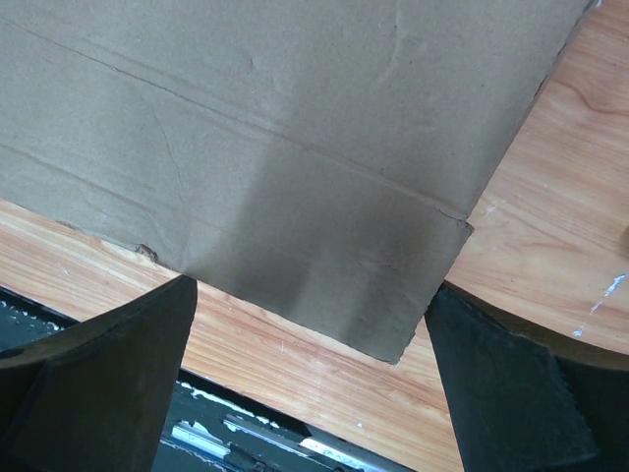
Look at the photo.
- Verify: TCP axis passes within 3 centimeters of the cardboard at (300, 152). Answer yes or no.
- no
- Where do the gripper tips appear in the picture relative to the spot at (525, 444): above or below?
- above
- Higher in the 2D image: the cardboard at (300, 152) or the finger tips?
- the cardboard at (300, 152)
